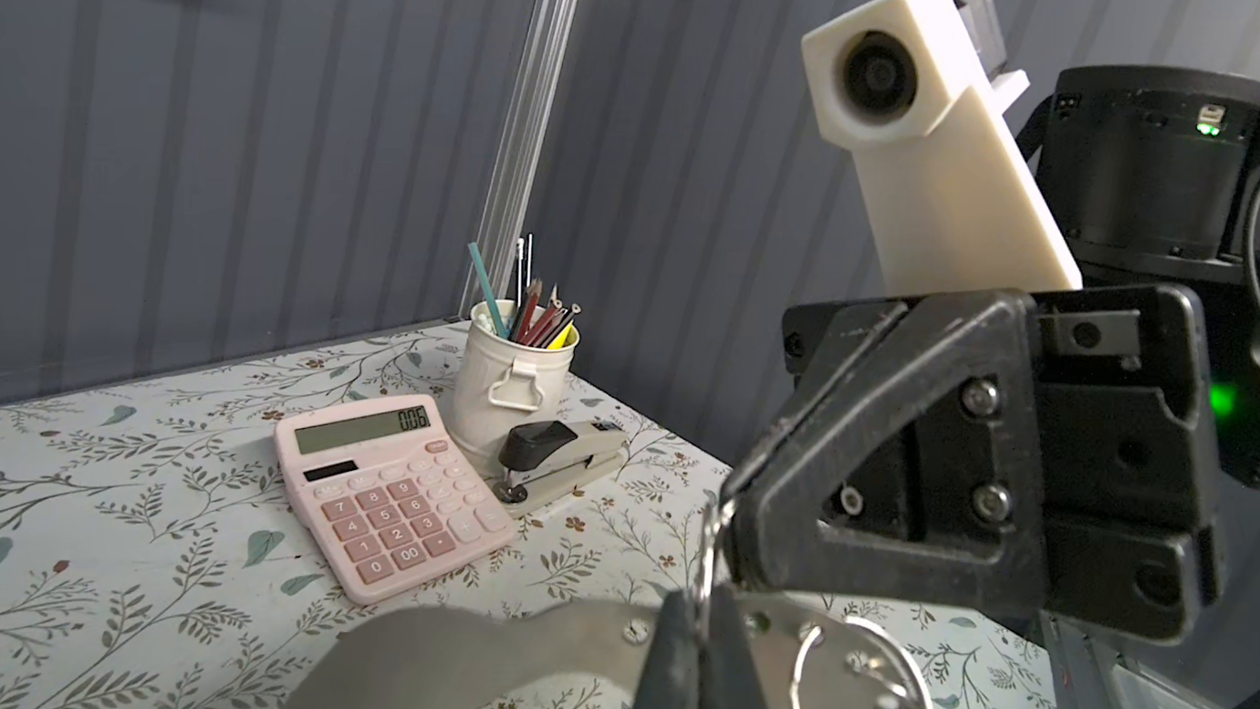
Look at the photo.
Let's figure out how wide the pink calculator is. Answer in m. Tell me briefly.
Maybe 0.113 meters.

Say which is nearer to the lens: the pink calculator or the stapler. Answer in a sentence.
The pink calculator is nearer.

